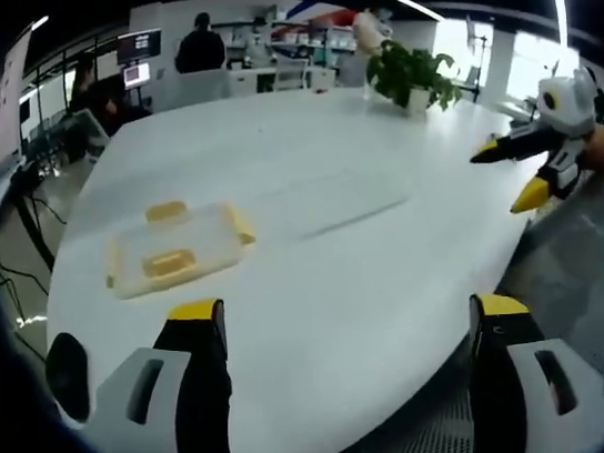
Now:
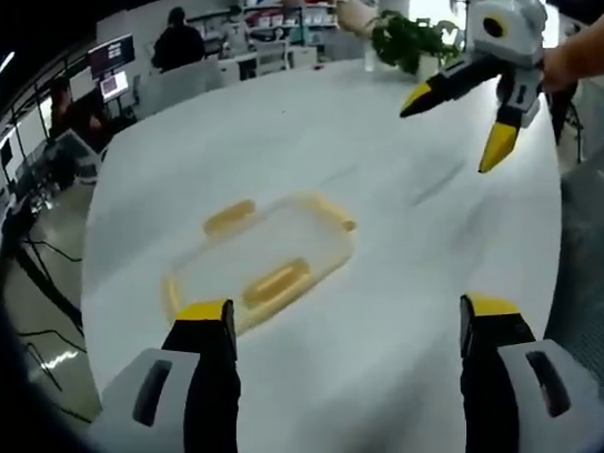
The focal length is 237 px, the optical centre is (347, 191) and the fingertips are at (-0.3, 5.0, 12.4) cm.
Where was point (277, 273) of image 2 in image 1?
[168, 256]
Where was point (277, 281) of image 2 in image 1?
[167, 261]
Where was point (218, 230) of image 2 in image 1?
[157, 219]
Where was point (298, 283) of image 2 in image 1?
[186, 269]
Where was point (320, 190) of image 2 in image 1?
[245, 204]
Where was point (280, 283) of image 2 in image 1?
[171, 264]
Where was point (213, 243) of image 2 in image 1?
[151, 229]
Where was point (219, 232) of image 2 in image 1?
[157, 221]
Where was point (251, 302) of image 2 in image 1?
[149, 272]
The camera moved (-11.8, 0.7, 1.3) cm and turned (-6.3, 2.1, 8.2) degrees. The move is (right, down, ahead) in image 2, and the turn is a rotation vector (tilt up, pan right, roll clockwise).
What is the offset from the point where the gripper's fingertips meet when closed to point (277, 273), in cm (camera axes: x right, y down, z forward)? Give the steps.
Match in image 1: (168, 256)
Lens distortion: too large to triangulate
Depth ≈ 16.2 cm
Right of the camera ≈ -5.2 cm
Down from the camera ≈ 6.1 cm
From the fingertips = (right, down, depth) - fingertips = (-5.2, 6.1, 16.2) - (-0.3, 5.0, 12.4) = (-4.9, 1.1, 3.8) cm
Between the fingers? no
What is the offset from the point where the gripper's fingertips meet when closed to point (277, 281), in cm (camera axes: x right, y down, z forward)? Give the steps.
Match in image 1: (167, 261)
Lens distortion: too large to triangulate
Depth ≈ 16.0 cm
Right of the camera ≈ -5.2 cm
Down from the camera ≈ 6.6 cm
From the fingertips = (right, down, depth) - fingertips = (-5.2, 6.6, 16.0) - (-0.3, 5.0, 12.4) = (-4.9, 1.6, 3.6) cm
Between the fingers? no
